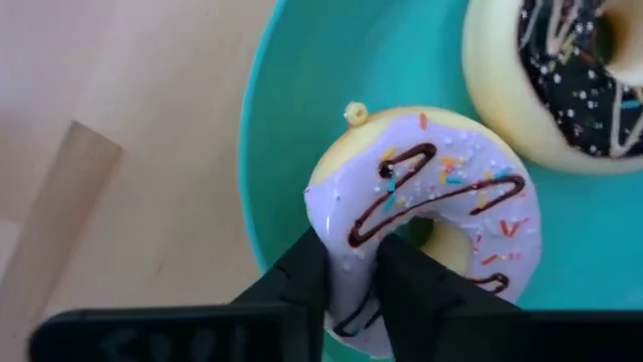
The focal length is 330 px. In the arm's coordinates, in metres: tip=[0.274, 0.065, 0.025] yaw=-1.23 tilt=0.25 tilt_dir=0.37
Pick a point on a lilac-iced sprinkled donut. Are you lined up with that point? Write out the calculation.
Lilac-iced sprinkled donut: at (441, 191)
Where the gripper would land: (354, 241)
Gap right in the picture ≈ 0.022 m
Gap up in the picture ≈ 0.019 m
Picture right, in the arm's axes = (cos(yaw), sin(yaw)) = (cos(-1.23), sin(-1.23)) = (0.334, -0.942)
Picture up, in the arm's axes = (-sin(yaw), cos(yaw)) = (0.942, 0.334)
Move = gap right × picture right + gap up × picture up = 0.022 × (0.334, -0.942) + 0.019 × (0.942, 0.334) = (0.025, -0.014) m
Goal = tip + move = (0.274, 0.065) + (0.025, -0.014) = (0.299, 0.051) m
Length of the move = √(0.025² + (-0.014)²) = 0.029 m
Lined up (within 0.02 m)? 0.029 ≥ 0.02, so no
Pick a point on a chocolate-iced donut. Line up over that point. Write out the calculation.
Chocolate-iced donut: at (563, 81)
Where the gripper would land: (354, 241)
Gap right in the picture ≈ 0.060 m
Gap up in the picture ≈ 0.050 m
Picture right, in the arm's axes = (cos(yaw), sin(yaw)) = (cos(-1.23), sin(-1.23)) = (0.334, -0.942)
Picture up, in the arm's axes = (-sin(yaw), cos(yaw)) = (0.942, 0.334)
Move = gap right × picture right + gap up × picture up = 0.060 × (0.334, -0.942) + 0.050 × (0.942, 0.334) = (0.067, -0.040) m
Goal = tip + move = (0.274, 0.065) + (0.067, -0.040) = (0.341, 0.025) m
Length of the move = √(0.067² + (-0.040)²) = 0.078 m
Lined up before moving (within 0.02 m)? 0.078 ≥ 0.02, so no
